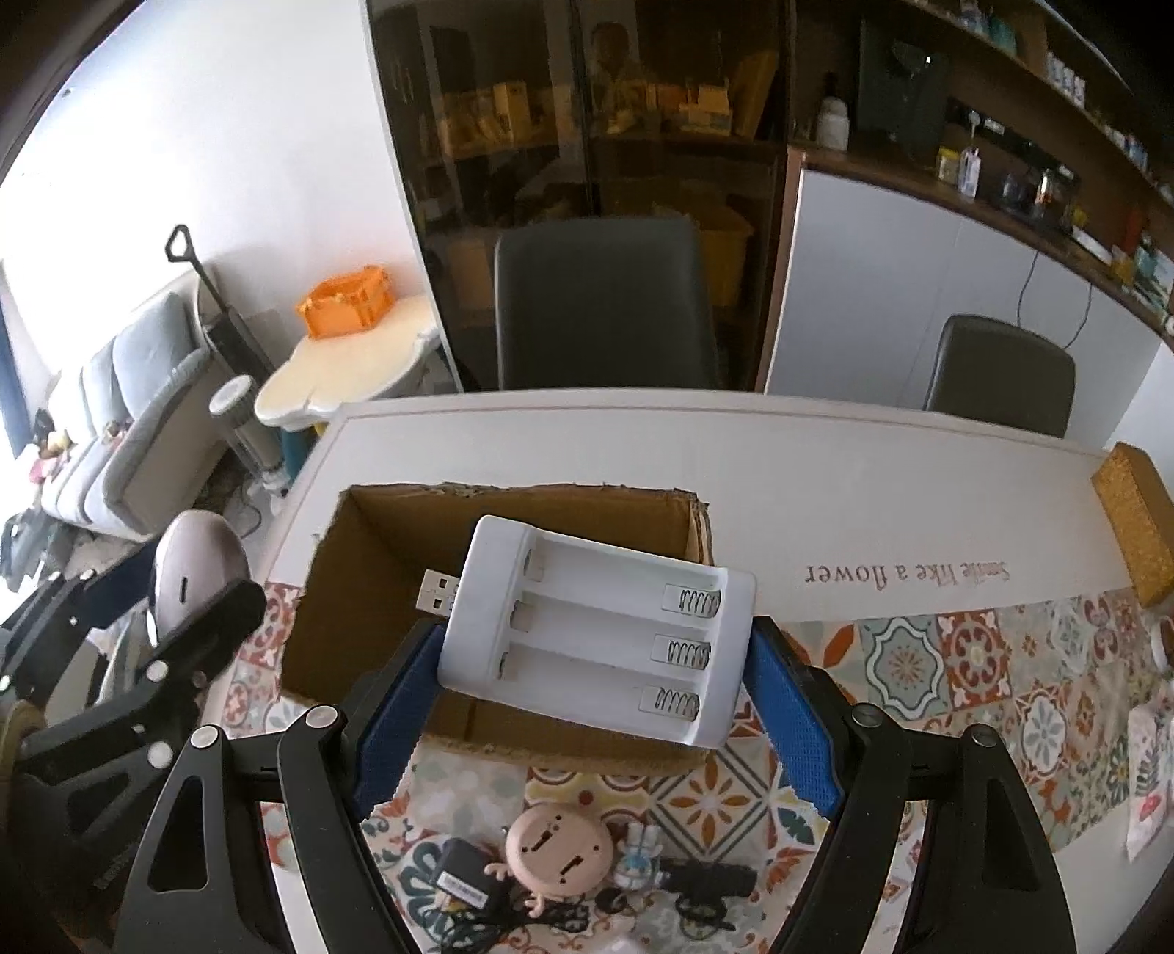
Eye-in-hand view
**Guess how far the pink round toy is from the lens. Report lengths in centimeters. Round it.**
23

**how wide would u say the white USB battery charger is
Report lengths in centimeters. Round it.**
5

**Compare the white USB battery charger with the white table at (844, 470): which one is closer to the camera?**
white USB battery charger

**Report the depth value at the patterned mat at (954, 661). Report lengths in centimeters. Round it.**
30

